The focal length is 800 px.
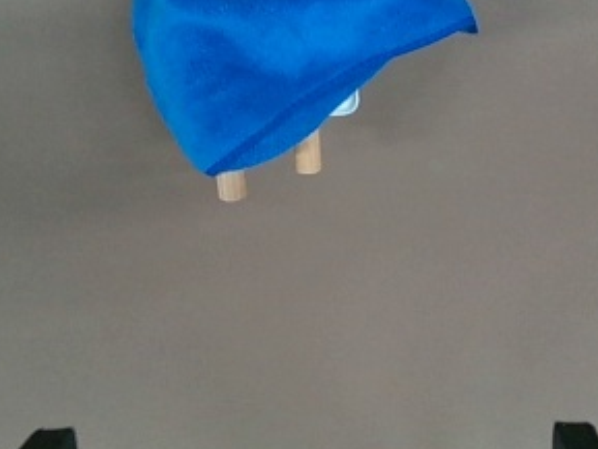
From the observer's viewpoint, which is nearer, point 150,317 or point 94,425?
point 150,317

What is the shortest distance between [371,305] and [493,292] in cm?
9.2

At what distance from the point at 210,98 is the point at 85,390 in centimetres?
33.3

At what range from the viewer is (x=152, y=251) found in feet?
1.938

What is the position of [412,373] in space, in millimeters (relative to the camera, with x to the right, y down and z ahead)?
(90, 115, 636)

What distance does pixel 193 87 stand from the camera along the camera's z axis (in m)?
0.394

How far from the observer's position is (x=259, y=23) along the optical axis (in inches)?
14.86

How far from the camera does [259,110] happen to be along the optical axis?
400mm

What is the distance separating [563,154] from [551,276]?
0.098m

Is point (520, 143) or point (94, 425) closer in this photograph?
point (520, 143)

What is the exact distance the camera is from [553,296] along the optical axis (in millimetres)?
604

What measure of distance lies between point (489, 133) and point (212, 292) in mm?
232

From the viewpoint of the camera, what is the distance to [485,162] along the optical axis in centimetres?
55.6

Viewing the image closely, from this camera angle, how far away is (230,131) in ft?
1.317

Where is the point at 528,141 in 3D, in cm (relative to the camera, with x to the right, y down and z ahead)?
(16.1, -5.8, 54.8)

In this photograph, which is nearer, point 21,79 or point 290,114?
point 290,114

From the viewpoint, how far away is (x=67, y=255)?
0.593m

